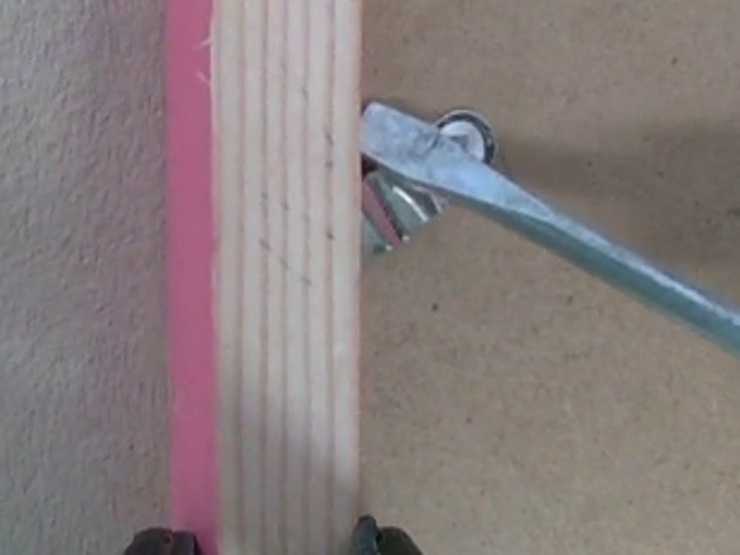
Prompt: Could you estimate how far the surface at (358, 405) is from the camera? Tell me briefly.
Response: Approximately 90 mm.

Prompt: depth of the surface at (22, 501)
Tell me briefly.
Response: 94 mm from the camera.

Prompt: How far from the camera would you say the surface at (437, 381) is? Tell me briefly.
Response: Depth: 101 mm.

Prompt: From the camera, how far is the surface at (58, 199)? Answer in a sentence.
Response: I'd estimate 93 mm.

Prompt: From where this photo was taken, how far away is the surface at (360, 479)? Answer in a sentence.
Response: I'd estimate 99 mm.

